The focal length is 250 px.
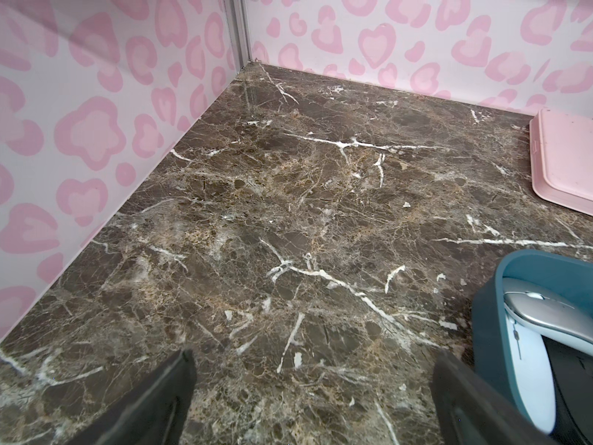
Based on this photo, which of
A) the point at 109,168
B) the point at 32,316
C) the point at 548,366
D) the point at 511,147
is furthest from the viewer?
the point at 511,147

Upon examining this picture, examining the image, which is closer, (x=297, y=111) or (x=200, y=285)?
(x=200, y=285)

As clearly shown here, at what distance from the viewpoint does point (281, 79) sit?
52.1 centimetres

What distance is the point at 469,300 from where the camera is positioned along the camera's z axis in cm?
26.4

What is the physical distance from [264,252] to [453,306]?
0.22 meters

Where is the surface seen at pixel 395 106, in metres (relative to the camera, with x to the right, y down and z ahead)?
(0.191, -0.208, 0.468)

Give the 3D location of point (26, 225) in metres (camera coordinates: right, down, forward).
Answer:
(-0.303, 0.003, 0.300)

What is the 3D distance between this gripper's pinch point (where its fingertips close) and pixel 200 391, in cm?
18.4

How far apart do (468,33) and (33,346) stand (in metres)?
0.71

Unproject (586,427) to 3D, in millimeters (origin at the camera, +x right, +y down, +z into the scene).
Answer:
(222, 147, 177)

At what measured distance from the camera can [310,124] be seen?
17.34 inches

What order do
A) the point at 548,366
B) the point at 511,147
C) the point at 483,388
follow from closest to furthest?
the point at 483,388
the point at 548,366
the point at 511,147

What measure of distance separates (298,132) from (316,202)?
14.9 cm

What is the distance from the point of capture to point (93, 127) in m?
0.34

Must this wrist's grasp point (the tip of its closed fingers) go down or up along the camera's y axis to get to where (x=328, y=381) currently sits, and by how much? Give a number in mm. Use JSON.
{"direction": "down", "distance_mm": 87}

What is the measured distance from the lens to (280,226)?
0.32m

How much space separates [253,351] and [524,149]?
51.1 centimetres

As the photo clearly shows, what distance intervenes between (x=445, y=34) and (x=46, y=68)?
576mm

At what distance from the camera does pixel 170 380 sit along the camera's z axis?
7.9cm

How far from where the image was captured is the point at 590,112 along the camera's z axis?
1.444 feet

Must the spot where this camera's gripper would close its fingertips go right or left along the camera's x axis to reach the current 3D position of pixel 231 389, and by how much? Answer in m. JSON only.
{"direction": "left", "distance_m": 0.064}

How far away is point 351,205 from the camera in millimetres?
338

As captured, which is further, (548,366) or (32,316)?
(32,316)

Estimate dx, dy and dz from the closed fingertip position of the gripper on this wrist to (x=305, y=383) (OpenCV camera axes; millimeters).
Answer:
(3, 87, 133)

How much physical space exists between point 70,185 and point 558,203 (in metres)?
0.65

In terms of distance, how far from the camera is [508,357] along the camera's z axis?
0.18 m

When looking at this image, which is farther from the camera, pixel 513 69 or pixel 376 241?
pixel 513 69
